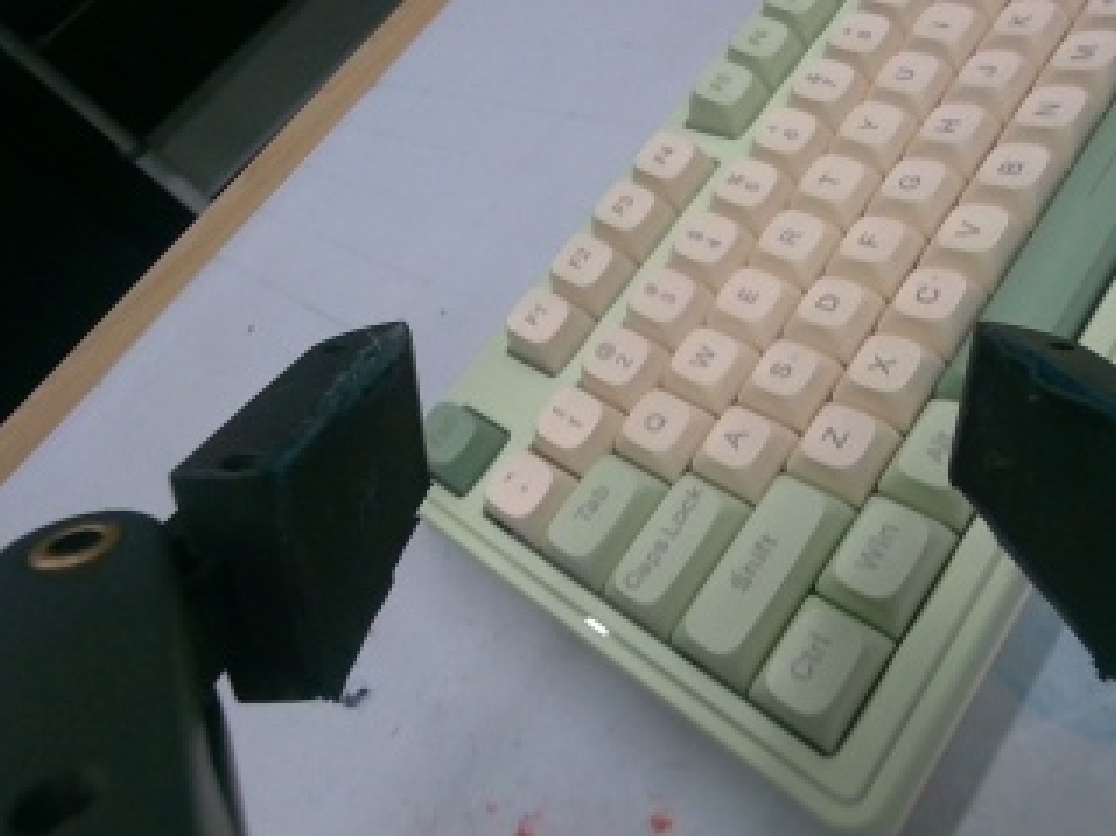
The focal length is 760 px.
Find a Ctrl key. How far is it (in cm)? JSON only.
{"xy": [827, 659], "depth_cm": 13.2}
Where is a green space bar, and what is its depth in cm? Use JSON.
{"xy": [1061, 274], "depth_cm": 15.3}
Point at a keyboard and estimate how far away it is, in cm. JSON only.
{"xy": [932, 166], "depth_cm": 17.7}
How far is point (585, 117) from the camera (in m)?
0.301
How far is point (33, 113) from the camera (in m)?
1.247
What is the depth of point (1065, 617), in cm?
8.6
